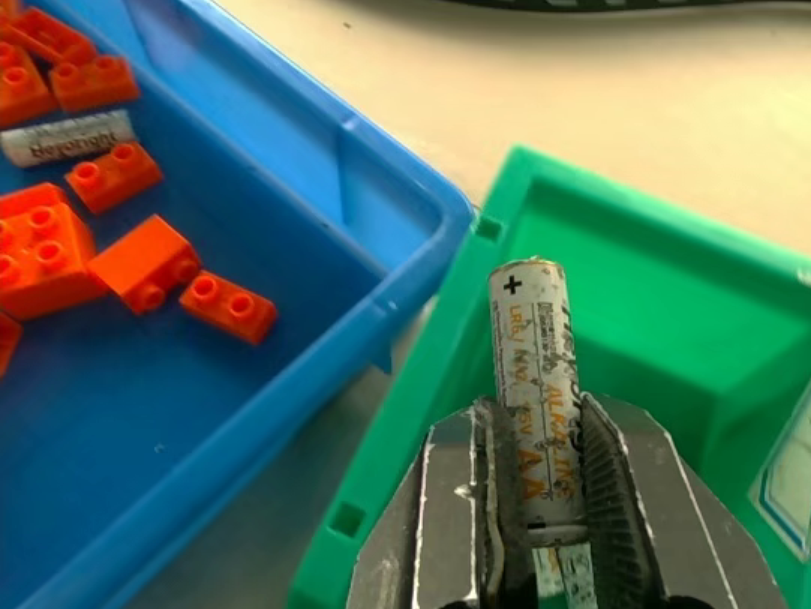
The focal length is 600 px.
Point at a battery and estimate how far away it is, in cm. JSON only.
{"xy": [68, 143], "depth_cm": 22.8}
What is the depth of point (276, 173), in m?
0.24
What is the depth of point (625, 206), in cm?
15.8
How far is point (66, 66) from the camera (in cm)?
24.1
